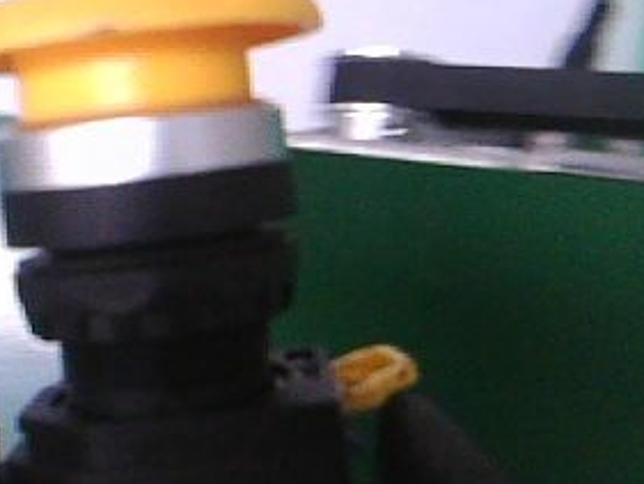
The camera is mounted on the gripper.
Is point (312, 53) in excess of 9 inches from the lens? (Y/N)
Y.
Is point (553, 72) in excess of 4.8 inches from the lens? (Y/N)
Y.
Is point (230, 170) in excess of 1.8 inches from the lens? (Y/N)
Y.
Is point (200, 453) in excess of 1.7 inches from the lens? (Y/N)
Y.
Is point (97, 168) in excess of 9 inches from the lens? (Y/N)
N.
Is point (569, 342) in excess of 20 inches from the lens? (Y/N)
N.
